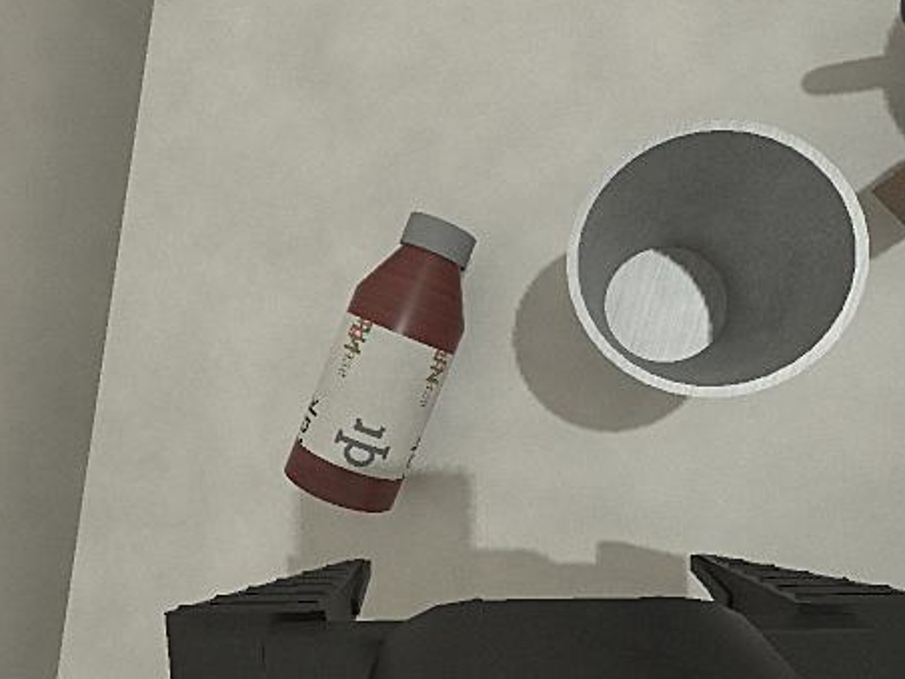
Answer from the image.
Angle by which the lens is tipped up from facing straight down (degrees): 15
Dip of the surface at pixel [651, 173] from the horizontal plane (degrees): 81
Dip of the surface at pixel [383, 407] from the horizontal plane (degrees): 30
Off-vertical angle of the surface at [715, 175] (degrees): 9
